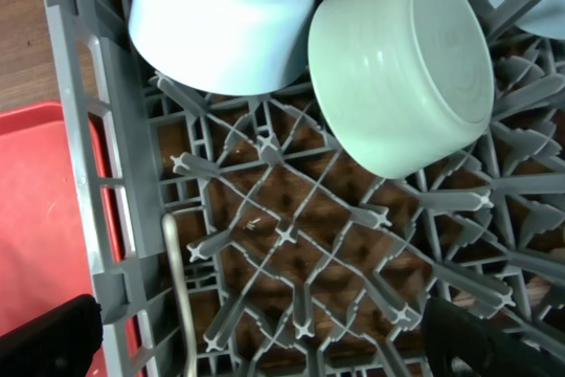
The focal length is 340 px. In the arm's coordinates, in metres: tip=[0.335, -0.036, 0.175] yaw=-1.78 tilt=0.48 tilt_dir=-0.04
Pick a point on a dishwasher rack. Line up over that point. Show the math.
Dishwasher rack: at (285, 226)
Going straight down, the gripper lands at: (280, 241)
Offset right in the image ≈ 0.003 m
Offset up in the image ≈ 0.011 m
Image right, in the arm's axes = (cos(yaw), sin(yaw)) = (cos(-1.78), sin(-1.78)) = (-0.208, -0.978)
Image up, in the arm's axes = (-sin(yaw), cos(yaw)) = (0.978, -0.208)
Move = offset right × image right + offset up × image up = 0.003 × (-0.208, -0.978) + 0.011 × (0.978, -0.208) = (0.010, -0.005) m
Target = tip + move = (0.335, -0.036) + (0.010, -0.005) = (0.345, -0.041) m
Distance to move = √(0.010² + (-0.005)²) = 0.011 m
Lined up to begin with (within 0.02 m)? 0.011 < 0.02, so yes
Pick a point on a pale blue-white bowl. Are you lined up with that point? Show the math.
Pale blue-white bowl: at (217, 42)
Going straight down, the gripper lands at: (280, 241)
Offset right in the image ≈ -0.031 m
Offset up in the image ≈ 0.116 m
Image right, in the arm's axes = (cos(yaw), sin(yaw)) = (cos(-1.78), sin(-1.78)) = (-0.208, -0.978)
Image up, in the arm's axes = (-sin(yaw), cos(yaw)) = (0.978, -0.208)
Move = offset right × image right + offset up × image up = -0.031 × (-0.208, -0.978) + 0.116 × (0.978, -0.208) = (0.120, 0.006) m
Target = tip + move = (0.335, -0.036) + (0.120, 0.006) = (0.455, -0.030) m
Distance to move = √(0.120² + 0.006²) = 0.120 m
Lined up (within 0.02 m)? 0.120 ≥ 0.02, so no
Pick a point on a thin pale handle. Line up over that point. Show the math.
Thin pale handle: at (181, 288)
Going straight down, the gripper lands at: (280, 241)
Offset right in the image ≈ -0.075 m
Offset up in the image ≈ -0.034 m
Image right, in the arm's axes = (cos(yaw), sin(yaw)) = (cos(-1.78), sin(-1.78)) = (-0.208, -0.978)
Image up, in the arm's axes = (-sin(yaw), cos(yaw)) = (0.978, -0.208)
Move = offset right × image right + offset up × image up = -0.075 × (-0.208, -0.978) + (-0.034) × (0.978, -0.208) = (-0.018, 0.080) m
Target = tip + move = (0.335, -0.036) + (-0.018, 0.080) = (0.317, 0.044) m
Distance to move = √((-0.018)² + 0.080²) = 0.082 m
Lined up to begin with (within 0.02 m)? 0.082 ≥ 0.02, so no
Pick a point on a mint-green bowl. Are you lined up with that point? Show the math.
Mint-green bowl: at (405, 78)
Going straight down, the gripper lands at: (280, 241)
Offset right in the image ≈ 0.060 m
Offset up in the image ≈ 0.087 m
Image right, in the arm's axes = (cos(yaw), sin(yaw)) = (cos(-1.78), sin(-1.78)) = (-0.208, -0.978)
Image up, in the arm's axes = (-sin(yaw), cos(yaw)) = (0.978, -0.208)
Move = offset right × image right + offset up × image up = 0.060 × (-0.208, -0.978) + 0.087 × (0.978, -0.208) = (0.073, -0.077) m
Target = tip + move = (0.335, -0.036) + (0.073, -0.077) = (0.408, -0.113) m
Distance to move = √(0.073² + (-0.077)²) = 0.106 m
Lined up (within 0.02 m)? 0.106 ≥ 0.02, so no
